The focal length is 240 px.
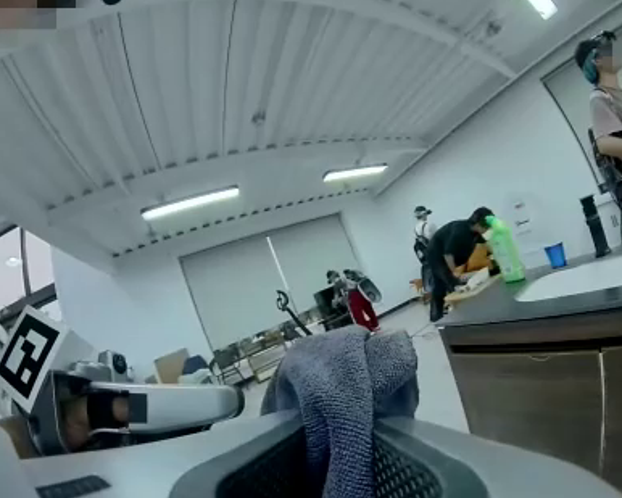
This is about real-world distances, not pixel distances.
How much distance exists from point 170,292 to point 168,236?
0.983 metres

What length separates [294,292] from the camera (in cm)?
469.4

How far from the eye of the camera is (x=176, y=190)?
2.964 m

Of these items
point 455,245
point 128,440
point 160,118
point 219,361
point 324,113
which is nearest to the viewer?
point 128,440

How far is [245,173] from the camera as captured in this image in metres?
3.305

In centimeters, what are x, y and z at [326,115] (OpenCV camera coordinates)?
(16.3, -161.9, 284.0)

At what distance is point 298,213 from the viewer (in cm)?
509.2

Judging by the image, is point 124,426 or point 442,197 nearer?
point 124,426

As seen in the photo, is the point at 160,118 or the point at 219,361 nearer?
the point at 160,118

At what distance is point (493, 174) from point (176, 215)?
487.3 cm

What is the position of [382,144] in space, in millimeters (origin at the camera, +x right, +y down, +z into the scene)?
(1105, -1692, 3727)

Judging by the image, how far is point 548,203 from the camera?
2.496 meters

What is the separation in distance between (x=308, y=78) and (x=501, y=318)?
2.584 metres

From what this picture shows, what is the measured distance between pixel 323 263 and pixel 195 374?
3116mm

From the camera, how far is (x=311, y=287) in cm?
481.4

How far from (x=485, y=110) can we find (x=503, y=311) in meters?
4.111

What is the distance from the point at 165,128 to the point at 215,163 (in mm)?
786

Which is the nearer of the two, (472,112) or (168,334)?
(472,112)

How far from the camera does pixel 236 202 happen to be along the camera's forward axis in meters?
4.052

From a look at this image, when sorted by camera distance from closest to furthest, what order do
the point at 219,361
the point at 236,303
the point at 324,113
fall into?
1. the point at 324,113
2. the point at 219,361
3. the point at 236,303

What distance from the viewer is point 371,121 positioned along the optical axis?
322.7 centimetres

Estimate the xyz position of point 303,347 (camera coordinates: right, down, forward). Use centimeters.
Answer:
(-0.4, 4.4, 10.4)

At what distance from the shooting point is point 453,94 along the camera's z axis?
297.3 centimetres
